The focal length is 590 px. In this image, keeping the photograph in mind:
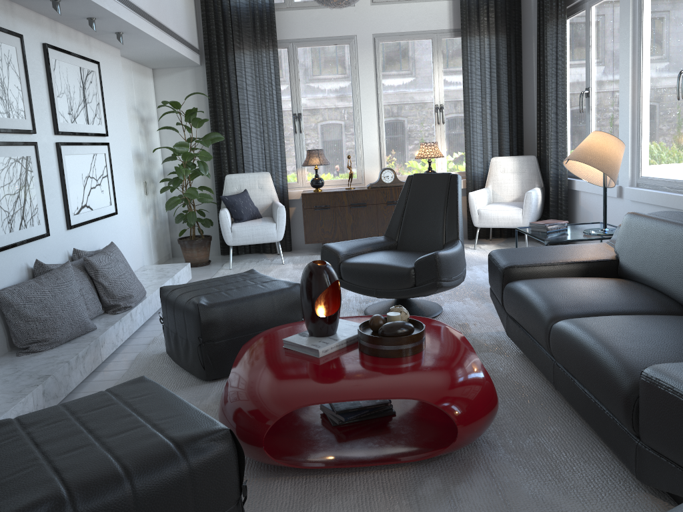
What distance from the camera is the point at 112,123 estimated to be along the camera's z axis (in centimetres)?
440

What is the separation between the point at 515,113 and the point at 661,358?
4.45 m

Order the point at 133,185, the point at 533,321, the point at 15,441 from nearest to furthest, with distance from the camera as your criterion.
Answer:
the point at 15,441 < the point at 533,321 < the point at 133,185

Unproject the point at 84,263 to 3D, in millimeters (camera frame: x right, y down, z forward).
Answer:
(-1462, 175, 3362)

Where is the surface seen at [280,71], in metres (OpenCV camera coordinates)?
(-0.60, -1.59, 5.85)

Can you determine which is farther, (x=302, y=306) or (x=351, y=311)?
(x=351, y=311)

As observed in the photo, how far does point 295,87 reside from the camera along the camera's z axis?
5.85m

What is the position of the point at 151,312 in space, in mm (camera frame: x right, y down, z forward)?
(-1232, 518, 3824)

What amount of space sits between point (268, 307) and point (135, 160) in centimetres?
292

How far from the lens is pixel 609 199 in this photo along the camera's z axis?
4545mm

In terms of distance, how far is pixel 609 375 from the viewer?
5.76 ft

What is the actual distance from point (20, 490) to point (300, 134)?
4.93m

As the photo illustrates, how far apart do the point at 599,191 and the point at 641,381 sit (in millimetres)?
3361

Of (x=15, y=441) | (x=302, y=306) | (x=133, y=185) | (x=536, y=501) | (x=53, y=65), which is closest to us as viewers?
(x=15, y=441)

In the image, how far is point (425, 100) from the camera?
591cm

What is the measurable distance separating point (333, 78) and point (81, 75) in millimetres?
2619

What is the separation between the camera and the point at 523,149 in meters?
5.88

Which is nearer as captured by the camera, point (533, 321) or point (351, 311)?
point (533, 321)

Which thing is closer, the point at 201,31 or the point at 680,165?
the point at 680,165

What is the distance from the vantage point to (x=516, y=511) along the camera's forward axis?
162 cm

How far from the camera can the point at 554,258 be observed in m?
2.94

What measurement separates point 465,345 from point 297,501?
2.73 ft

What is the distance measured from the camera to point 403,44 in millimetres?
5826
